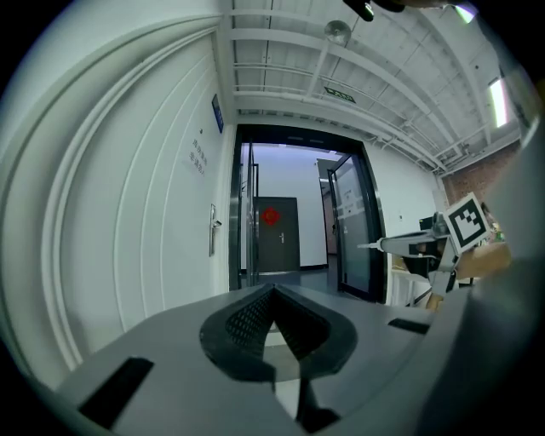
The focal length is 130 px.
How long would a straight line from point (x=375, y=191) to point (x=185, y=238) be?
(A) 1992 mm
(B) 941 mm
A
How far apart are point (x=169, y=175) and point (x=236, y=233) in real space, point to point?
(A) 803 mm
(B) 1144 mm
A
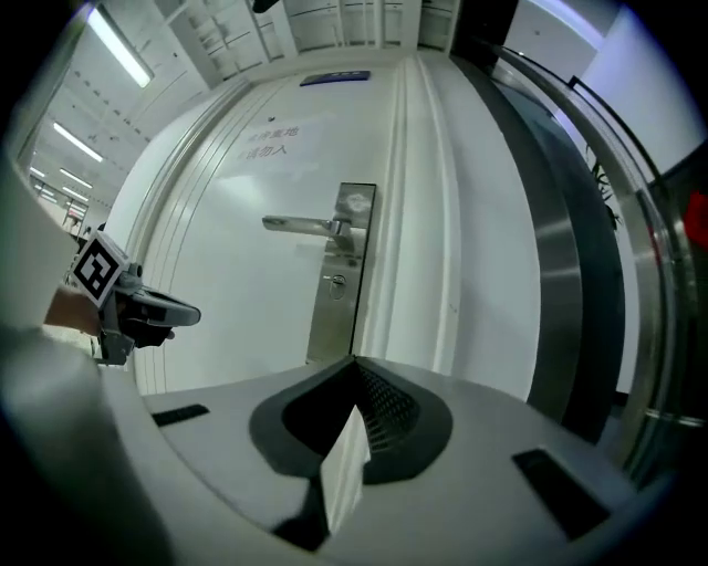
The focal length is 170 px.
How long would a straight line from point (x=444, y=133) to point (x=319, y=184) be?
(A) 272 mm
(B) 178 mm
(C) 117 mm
A
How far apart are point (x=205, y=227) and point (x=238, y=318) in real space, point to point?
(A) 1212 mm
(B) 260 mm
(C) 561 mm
B
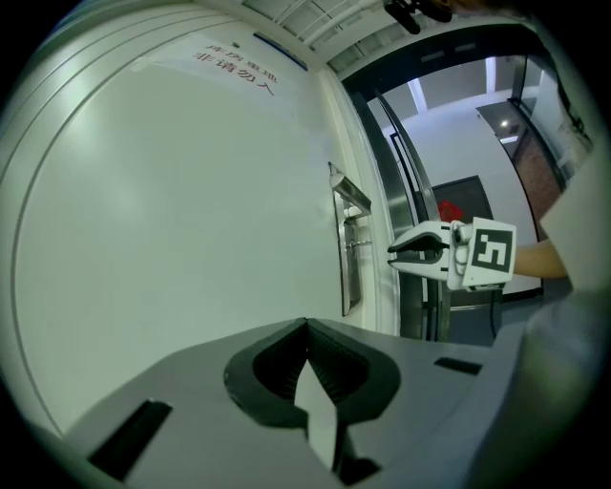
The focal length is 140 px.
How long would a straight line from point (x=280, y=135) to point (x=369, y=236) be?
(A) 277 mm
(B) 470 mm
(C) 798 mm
A
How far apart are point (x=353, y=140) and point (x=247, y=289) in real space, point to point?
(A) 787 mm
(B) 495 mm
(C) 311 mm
B
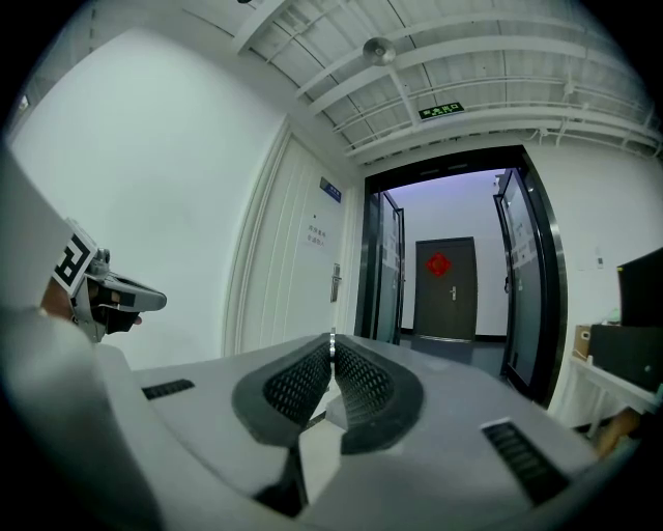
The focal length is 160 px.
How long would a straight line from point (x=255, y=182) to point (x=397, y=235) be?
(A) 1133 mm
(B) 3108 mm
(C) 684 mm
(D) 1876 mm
D
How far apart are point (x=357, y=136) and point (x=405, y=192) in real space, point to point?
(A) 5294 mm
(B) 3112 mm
B
